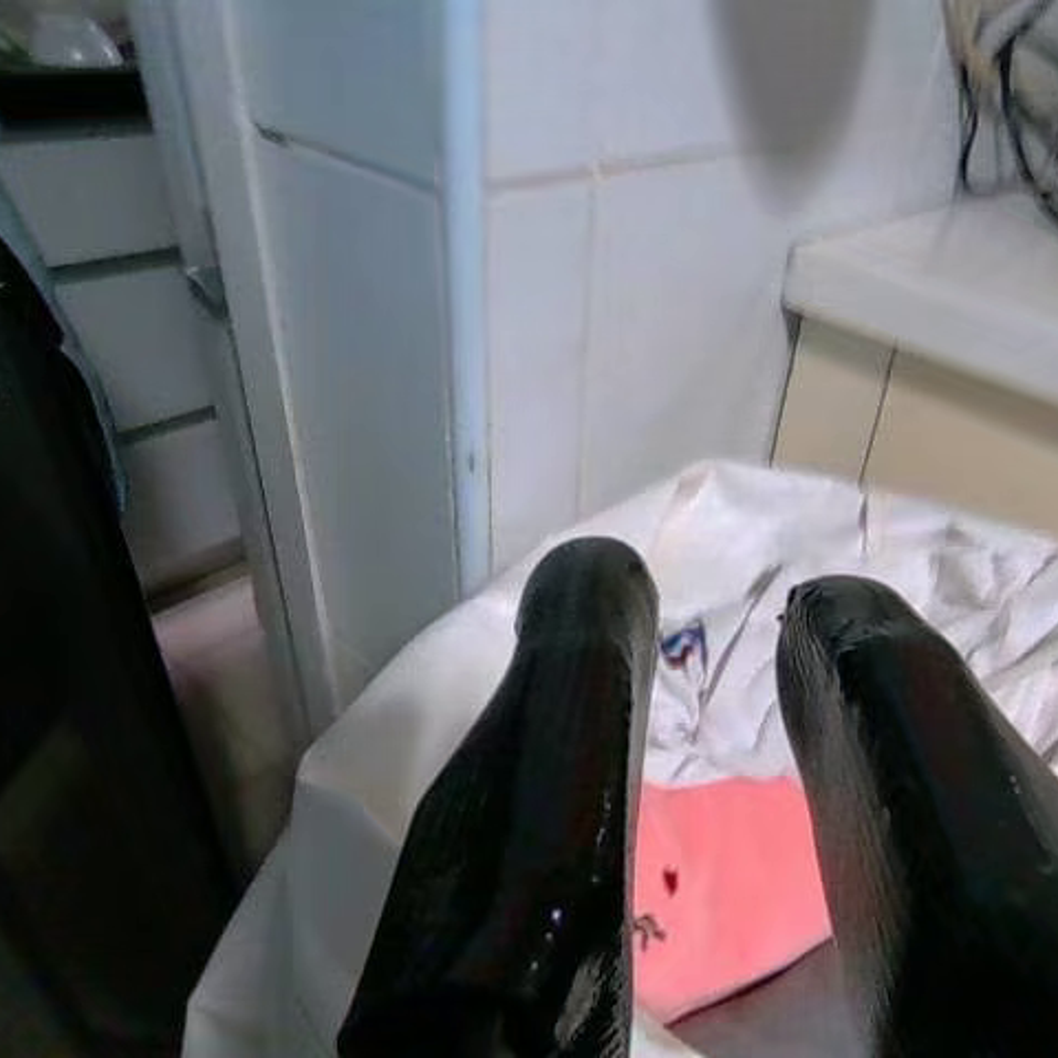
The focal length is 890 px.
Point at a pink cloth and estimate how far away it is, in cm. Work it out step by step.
Position in the image: (721, 884)
Endpoints: (718, 781), (737, 992)
Size in the image = √((737 − 718)² + (992 − 781)²) = 212 px
Physical size ≈ 8.0 cm
Distance from the camera = focal length × physical size / size in the image = 890 × 8.0 / 212 = 33.6 cm
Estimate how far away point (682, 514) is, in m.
0.420
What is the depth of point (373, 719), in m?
0.308
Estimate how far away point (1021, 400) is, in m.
0.433
